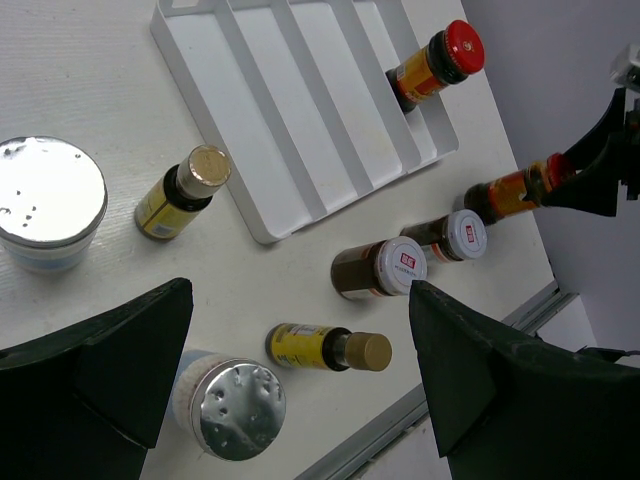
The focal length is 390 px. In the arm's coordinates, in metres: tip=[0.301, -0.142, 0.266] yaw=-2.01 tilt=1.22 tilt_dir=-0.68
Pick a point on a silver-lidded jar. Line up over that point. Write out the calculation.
Silver-lidded jar: at (227, 402)
Going straight down, the gripper lands at: (153, 322)
Error right in the picture ~ 0.017 m
Error up in the picture ~ -0.053 m
Picture right, in the arm's axes = (cos(yaw), sin(yaw)) = (cos(-2.01), sin(-2.01)) = (-0.425, -0.905)
Picture up, in the arm's axes = (-sin(yaw), cos(yaw)) = (0.905, -0.425)
Move = error right * picture right + error up * picture up = 0.017 * (-0.425, -0.905) + (-0.053) * (0.905, -0.425) = (-0.055, 0.007) m
New position = tip + move = (0.301, -0.142) + (-0.055, 0.007) = (0.246, -0.135) m
Length of the move = sqrt((-0.055)**2 + 0.007**2) = 0.055 m
Lined up to begin with (within 0.02 m)? 0.055 >= 0.02, so no
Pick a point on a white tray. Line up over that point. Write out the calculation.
White tray: at (281, 79)
Going straight down, the gripper lands at: (153, 322)
Error right in the picture ~ 0.113 m
Error up in the picture ~ 0.292 m
Picture right, in the arm's axes = (cos(yaw), sin(yaw)) = (cos(-2.01), sin(-2.01)) = (-0.425, -0.905)
Picture up, in the arm's axes = (-sin(yaw), cos(yaw)) = (0.905, -0.425)
Move = error right * picture right + error up * picture up = 0.113 * (-0.425, -0.905) + 0.292 * (0.905, -0.425) = (0.216, -0.226) m
New position = tip + move = (0.301, -0.142) + (0.216, -0.226) = (0.517, -0.368) m
Length of the move = sqrt(0.216**2 + (-0.226)**2) = 0.313 m
Lined up to begin with (within 0.02 m)? 0.313 >= 0.02, so no
